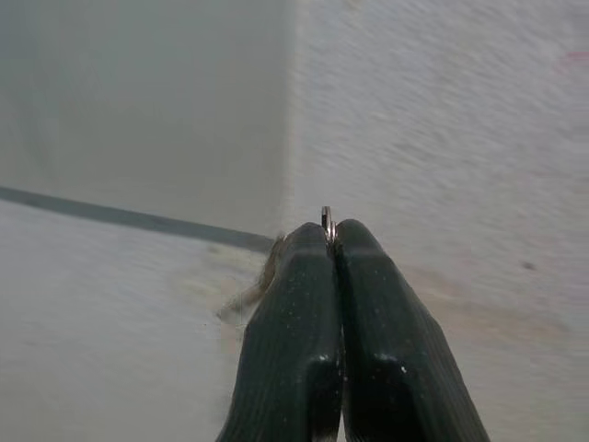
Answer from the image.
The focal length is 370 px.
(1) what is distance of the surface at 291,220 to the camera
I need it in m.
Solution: 0.148 meters
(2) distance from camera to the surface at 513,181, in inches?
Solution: 4.7 inches
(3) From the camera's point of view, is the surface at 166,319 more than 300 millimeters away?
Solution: No
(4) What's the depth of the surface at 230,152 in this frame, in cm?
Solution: 14.1 centimeters
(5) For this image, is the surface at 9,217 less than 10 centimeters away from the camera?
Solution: No
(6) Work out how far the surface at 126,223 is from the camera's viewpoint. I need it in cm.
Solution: 17.4 centimeters
